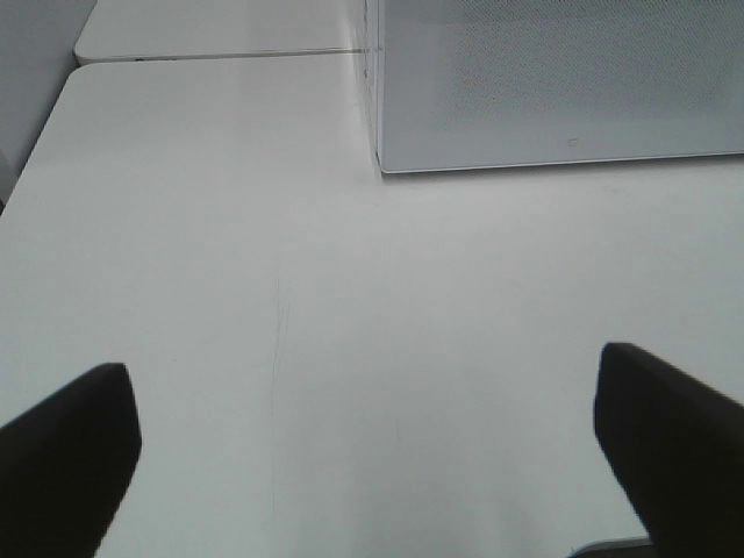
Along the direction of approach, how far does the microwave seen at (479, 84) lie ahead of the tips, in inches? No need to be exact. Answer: 16 inches.
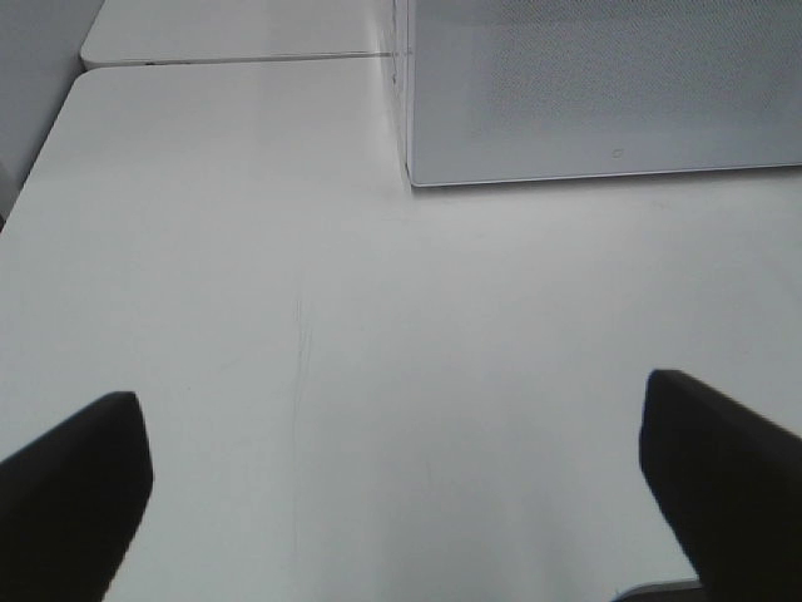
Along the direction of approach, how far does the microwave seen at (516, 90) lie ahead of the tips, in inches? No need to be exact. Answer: 15 inches.
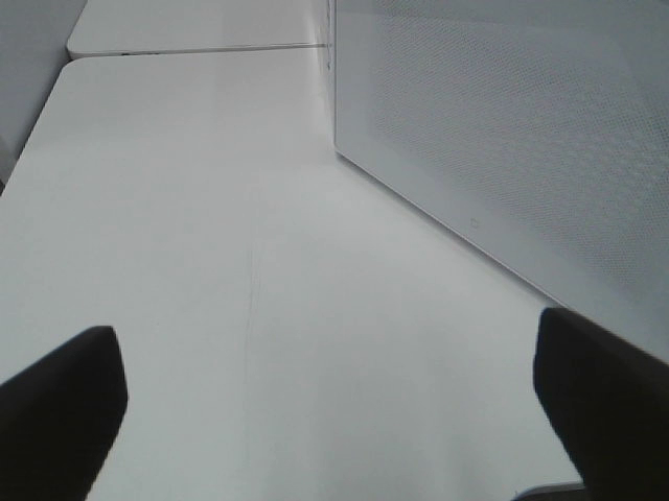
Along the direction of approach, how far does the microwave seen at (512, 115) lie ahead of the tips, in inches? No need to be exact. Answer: 10 inches.
